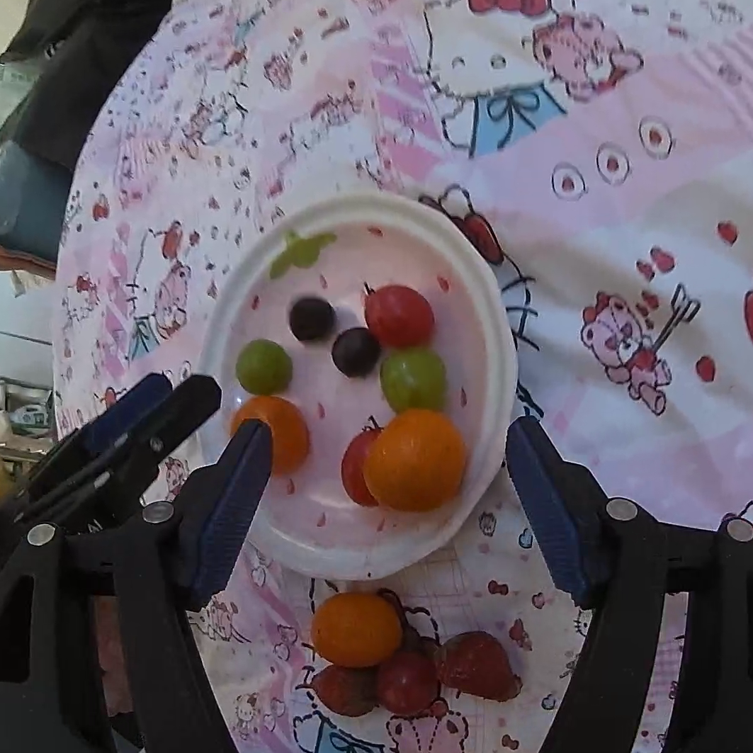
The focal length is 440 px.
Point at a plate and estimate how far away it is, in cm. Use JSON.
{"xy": [353, 239], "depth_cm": 23.6}
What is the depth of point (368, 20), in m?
0.276
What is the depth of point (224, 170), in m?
0.327
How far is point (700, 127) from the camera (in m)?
0.130
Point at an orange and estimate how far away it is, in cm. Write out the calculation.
Position in the image: (416, 463)
Endpoints: (370, 448), (463, 473)
Size in the image = sqrt((463 - 370)^2 + (473 - 448)^2) = 96 px
True size ≈ 3.7 cm
Depth = focal length * true size / size in the image = 440 * 3.7 / 96 = 17.0 cm
